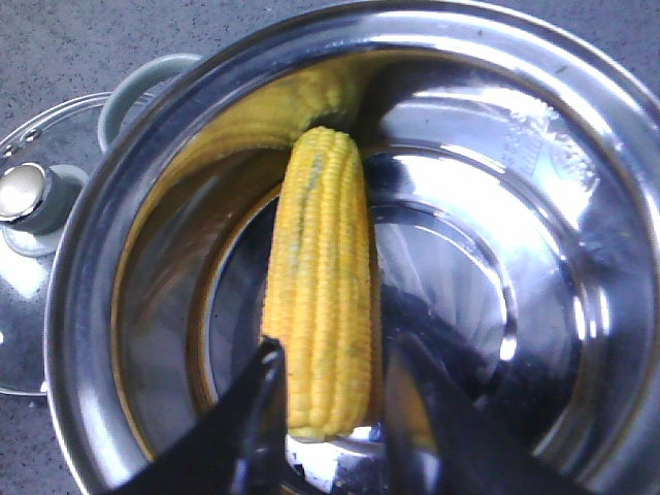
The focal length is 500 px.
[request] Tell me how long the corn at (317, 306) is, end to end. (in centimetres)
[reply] about 13.5 cm
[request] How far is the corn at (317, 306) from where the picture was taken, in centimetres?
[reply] about 19.7 cm
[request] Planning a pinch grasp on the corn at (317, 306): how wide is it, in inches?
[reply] about 1.7 in
